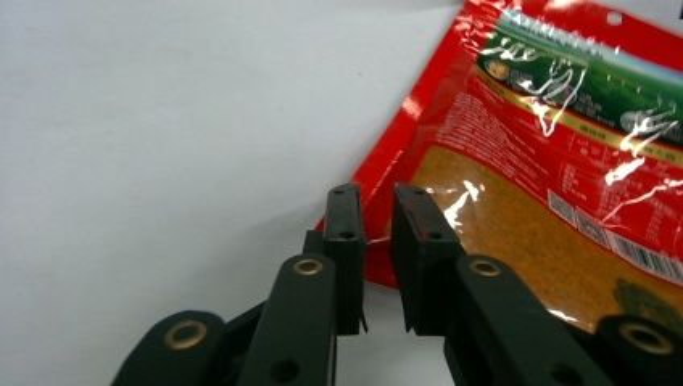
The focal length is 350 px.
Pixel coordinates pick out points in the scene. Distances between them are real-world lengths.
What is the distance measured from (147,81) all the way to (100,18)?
0.046 m

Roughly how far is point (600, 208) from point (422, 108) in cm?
11.3

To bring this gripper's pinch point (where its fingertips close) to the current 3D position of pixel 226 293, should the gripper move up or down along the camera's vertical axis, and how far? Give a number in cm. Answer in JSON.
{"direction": "down", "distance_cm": 3.3}

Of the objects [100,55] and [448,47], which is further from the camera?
[448,47]

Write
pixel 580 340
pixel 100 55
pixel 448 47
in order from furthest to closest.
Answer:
pixel 448 47
pixel 100 55
pixel 580 340

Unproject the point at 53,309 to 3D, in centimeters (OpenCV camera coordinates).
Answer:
(-8.6, 3.5, 10.4)

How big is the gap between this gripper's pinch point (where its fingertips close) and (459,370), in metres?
0.054

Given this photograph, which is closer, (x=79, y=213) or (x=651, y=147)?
(x=79, y=213)

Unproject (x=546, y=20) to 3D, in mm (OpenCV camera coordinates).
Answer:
(151, -128, 256)

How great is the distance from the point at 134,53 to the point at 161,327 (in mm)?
180

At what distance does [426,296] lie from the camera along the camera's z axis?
3.09 inches

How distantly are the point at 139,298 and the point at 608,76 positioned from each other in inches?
11.96

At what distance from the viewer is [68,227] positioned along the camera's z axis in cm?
11.9

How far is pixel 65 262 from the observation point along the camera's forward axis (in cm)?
11.2

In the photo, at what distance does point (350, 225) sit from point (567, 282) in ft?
0.449

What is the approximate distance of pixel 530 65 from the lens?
0.770 ft

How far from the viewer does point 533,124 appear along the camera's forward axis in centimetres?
21.5

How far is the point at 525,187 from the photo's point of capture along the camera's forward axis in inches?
7.47

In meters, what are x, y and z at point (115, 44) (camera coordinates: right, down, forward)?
(-0.118, -0.078, 0.181)

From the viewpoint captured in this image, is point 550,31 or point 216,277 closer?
point 216,277

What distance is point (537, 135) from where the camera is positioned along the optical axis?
211 mm

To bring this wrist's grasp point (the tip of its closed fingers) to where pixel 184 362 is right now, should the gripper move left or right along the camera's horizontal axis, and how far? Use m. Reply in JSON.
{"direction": "left", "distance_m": 0.032}

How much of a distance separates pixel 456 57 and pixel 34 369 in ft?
0.823

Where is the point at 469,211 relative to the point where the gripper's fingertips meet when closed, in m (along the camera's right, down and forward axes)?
(0.055, 0.002, 0.064)

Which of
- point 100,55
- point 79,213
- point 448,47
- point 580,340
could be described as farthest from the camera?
point 448,47

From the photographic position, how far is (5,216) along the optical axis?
0.361 ft

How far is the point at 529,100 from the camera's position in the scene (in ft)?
0.730
